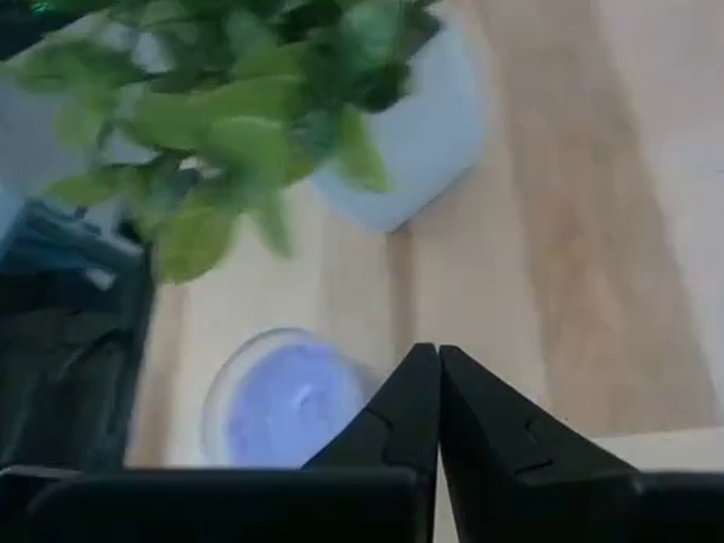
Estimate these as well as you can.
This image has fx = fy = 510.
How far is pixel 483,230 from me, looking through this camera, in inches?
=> About 7.7 in
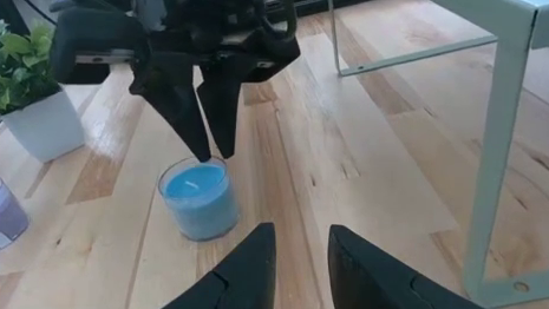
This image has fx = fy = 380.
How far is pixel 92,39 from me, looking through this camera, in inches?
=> About 9.0 in
